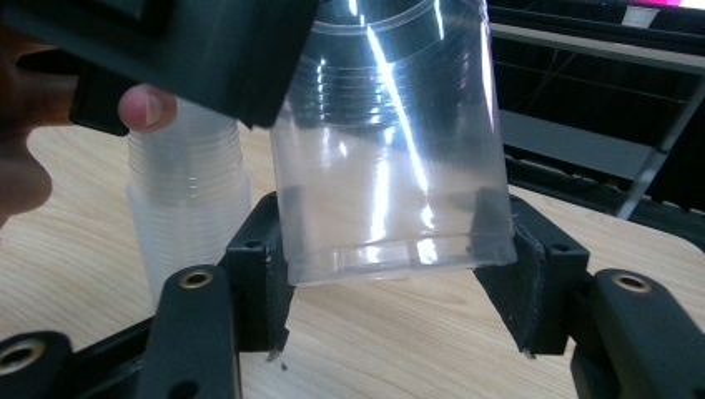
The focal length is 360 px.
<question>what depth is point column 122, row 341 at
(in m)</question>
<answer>0.064 metres</answer>
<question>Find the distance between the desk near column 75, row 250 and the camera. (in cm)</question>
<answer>29.0 centimetres</answer>
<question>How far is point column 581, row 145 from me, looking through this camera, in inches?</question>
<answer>59.8 inches</answer>
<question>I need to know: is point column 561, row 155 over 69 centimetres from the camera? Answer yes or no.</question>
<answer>yes</answer>
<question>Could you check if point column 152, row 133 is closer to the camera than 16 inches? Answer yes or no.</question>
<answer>yes</answer>
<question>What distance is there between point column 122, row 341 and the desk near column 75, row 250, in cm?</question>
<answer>29.1 centimetres</answer>
